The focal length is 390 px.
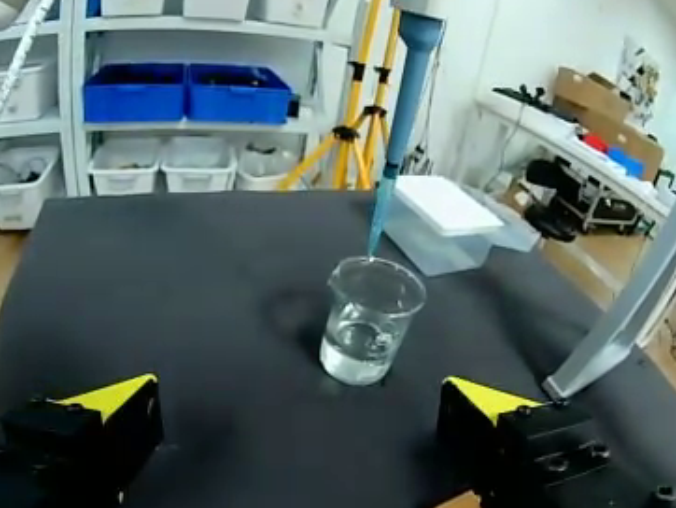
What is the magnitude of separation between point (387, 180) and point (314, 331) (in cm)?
16.8

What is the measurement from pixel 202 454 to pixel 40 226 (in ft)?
1.10

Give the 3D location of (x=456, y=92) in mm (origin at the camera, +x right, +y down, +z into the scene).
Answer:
(844, -1112, 2502)

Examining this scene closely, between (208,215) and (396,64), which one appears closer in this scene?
(208,215)

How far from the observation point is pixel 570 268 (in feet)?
7.46

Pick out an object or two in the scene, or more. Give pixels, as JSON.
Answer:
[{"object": "beaker", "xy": [370, 318]}]

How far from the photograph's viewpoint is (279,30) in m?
1.36

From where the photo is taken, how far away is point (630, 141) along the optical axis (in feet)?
7.62

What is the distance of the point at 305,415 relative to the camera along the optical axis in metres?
0.27

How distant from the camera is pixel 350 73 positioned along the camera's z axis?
1.54m

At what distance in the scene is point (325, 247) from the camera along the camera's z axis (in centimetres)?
44.9

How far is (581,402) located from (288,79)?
210.4 centimetres

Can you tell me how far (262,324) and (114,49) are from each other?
196.8 cm

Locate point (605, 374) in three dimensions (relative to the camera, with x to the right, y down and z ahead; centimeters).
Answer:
(30.0, 13.4, 34.9)

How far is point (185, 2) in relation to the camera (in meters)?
1.14

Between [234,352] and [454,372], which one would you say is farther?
[454,372]

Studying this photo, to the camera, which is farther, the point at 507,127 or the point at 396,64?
the point at 507,127

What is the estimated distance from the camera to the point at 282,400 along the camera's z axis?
272mm
